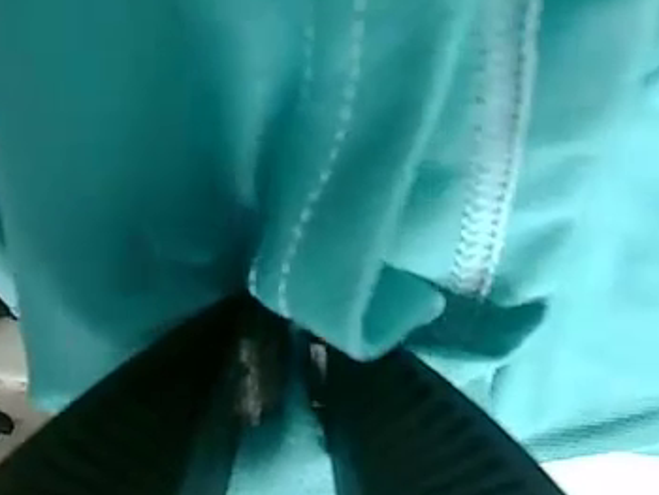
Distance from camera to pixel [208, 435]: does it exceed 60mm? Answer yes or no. Yes.
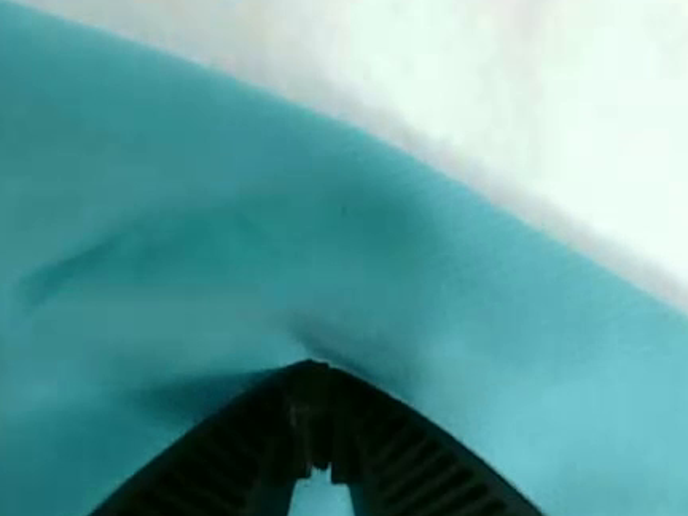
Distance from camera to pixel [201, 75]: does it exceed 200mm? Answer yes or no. No.
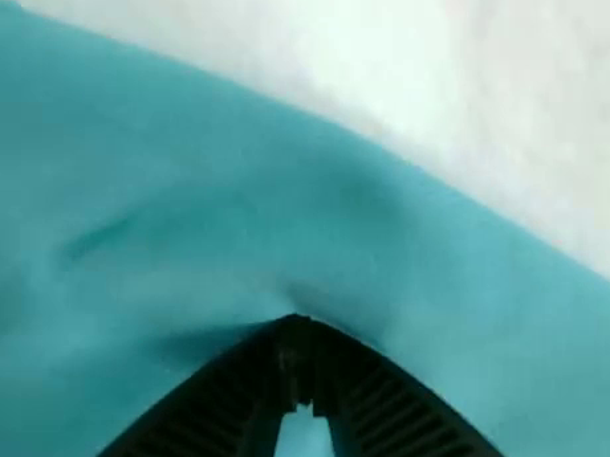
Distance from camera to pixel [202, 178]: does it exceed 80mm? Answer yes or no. Yes.
